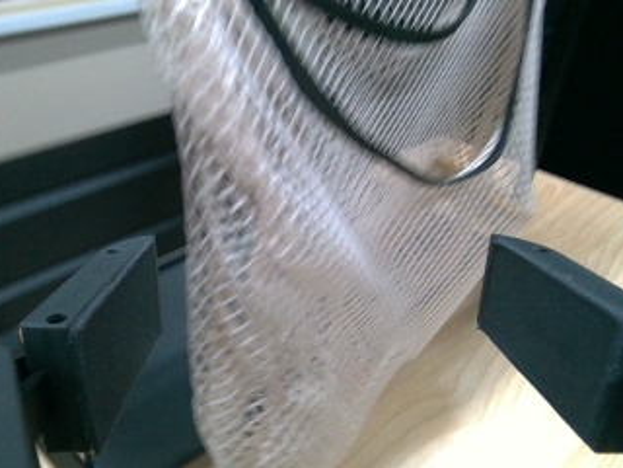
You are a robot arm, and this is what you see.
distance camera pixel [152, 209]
0.172 m
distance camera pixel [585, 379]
0.075 m
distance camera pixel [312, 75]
0.164 m
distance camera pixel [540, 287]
0.084 m
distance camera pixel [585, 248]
0.443 m
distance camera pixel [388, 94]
0.196 m
